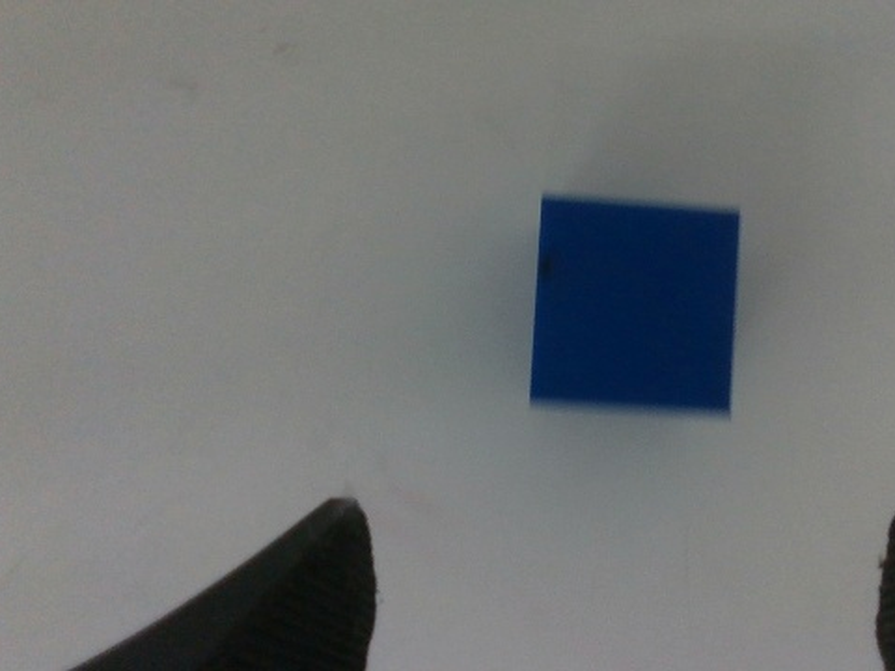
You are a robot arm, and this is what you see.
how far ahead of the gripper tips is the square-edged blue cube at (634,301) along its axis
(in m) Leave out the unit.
0.096
